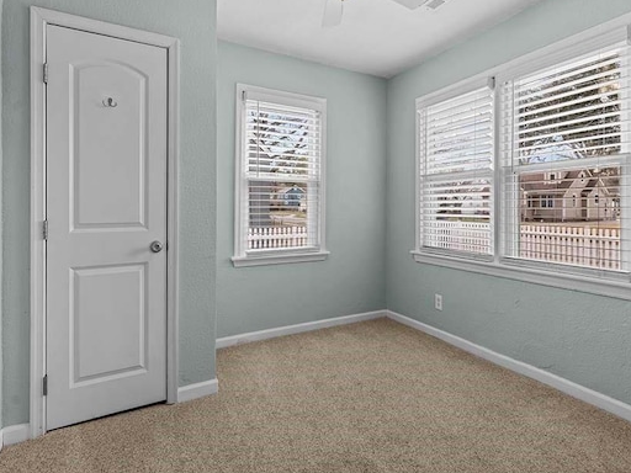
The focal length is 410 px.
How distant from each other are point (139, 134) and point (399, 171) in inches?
99.3

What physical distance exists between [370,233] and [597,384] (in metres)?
2.27

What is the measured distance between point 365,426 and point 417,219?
2.11m

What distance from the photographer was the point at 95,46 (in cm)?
216

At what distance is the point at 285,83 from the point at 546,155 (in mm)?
2193

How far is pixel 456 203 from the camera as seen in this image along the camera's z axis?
3.42m

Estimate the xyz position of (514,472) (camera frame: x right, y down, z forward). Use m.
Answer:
(0.88, 1.04, 1.81)

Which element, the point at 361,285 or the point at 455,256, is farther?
the point at 361,285

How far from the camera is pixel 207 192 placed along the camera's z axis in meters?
2.53

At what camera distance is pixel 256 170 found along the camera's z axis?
3.48m

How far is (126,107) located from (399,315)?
3018 mm

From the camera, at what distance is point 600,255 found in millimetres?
2348

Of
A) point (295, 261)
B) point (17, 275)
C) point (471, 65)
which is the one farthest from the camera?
point (295, 261)

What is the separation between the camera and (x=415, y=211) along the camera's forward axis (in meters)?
3.84

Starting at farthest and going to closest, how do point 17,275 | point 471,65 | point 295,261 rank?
point 295,261, point 471,65, point 17,275

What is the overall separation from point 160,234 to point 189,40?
1.18 meters

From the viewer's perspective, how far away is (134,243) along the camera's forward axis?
2312 mm

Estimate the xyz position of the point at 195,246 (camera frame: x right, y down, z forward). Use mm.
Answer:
(-729, 61, 2500)

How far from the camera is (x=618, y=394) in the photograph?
89.6 inches

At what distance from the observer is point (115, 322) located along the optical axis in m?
2.29

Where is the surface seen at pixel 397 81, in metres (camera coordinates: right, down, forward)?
(0.82, -1.55, 3.99)

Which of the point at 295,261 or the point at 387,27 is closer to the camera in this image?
the point at 387,27

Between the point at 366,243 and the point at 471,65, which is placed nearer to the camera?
the point at 471,65
